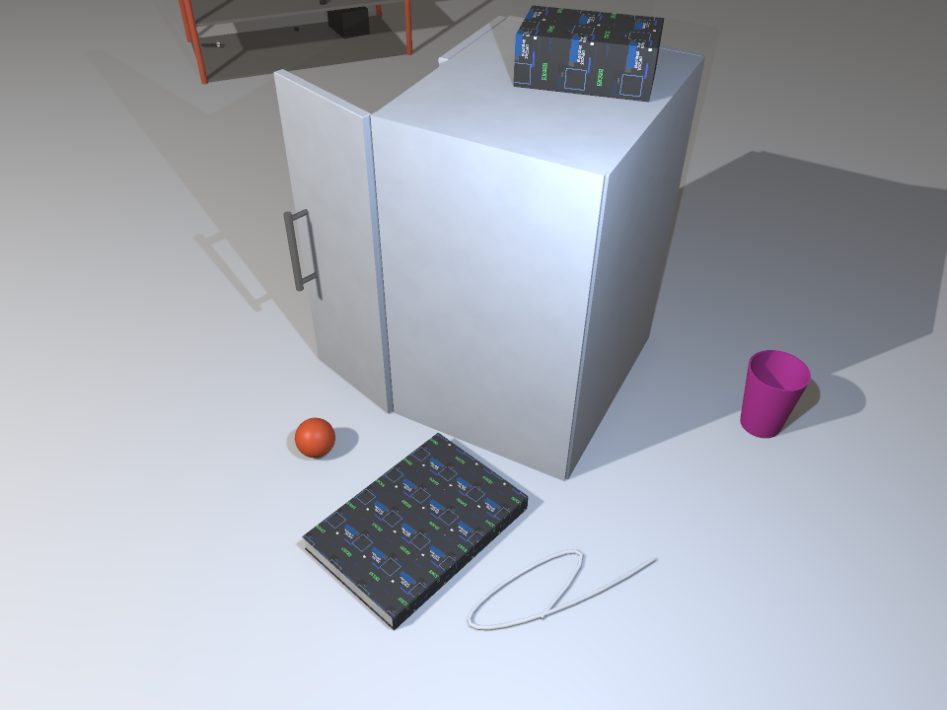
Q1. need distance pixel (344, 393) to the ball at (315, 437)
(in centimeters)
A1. 14.6

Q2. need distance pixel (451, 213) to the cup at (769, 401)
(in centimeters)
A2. 53.4

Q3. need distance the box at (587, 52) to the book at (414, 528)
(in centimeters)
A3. 61.2

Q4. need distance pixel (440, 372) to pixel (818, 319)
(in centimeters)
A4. 70.4

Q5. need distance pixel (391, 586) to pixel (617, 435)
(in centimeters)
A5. 41.4

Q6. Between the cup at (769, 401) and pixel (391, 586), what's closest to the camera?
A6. pixel (391, 586)

